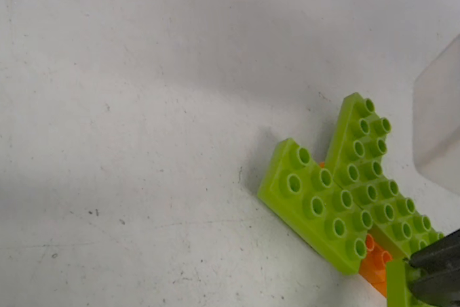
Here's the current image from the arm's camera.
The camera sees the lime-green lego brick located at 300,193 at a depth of 8 inches.
